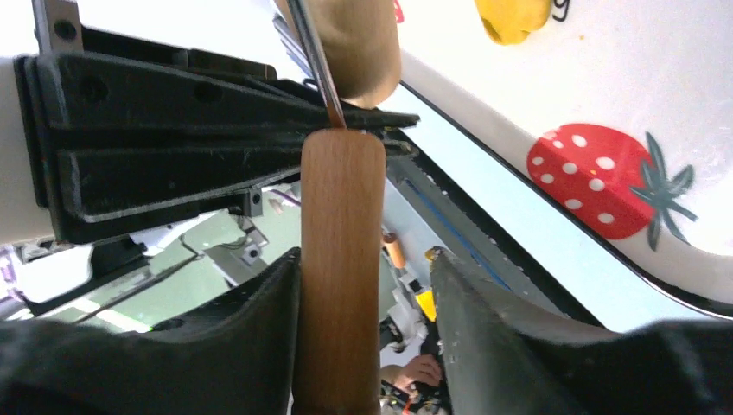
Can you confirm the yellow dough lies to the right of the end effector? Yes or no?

Yes

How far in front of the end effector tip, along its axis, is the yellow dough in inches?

3.9

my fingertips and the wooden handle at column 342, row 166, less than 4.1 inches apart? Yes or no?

Yes

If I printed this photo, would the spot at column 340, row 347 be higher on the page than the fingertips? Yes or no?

No

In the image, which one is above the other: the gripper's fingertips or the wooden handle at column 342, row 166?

The wooden handle at column 342, row 166

